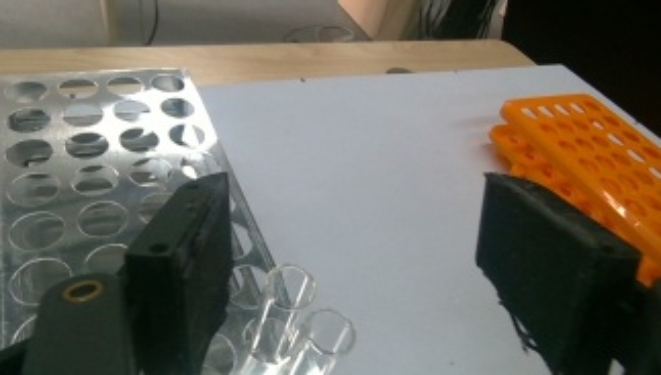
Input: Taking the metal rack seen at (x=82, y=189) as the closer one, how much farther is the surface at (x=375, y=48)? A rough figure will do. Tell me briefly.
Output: Just about 37cm.
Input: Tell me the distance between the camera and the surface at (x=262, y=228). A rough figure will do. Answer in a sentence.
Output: Its depth is about 29cm.
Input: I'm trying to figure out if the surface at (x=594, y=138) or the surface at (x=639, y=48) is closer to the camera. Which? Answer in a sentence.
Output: The nearer one is the surface at (x=594, y=138).
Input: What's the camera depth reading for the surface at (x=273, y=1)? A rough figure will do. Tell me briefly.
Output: Somewhere near 208cm.
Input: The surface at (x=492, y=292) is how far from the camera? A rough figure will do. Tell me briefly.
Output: Close to 30cm.
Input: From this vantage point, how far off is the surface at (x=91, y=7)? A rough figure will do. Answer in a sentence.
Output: I'd say 171cm.
